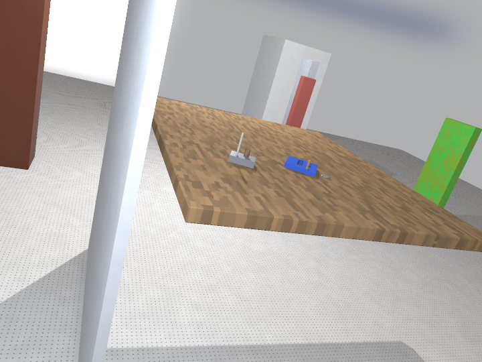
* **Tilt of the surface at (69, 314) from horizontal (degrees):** 0
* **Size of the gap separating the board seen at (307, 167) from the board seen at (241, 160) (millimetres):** 92
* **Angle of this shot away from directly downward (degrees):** 71
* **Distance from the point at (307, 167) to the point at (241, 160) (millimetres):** 193
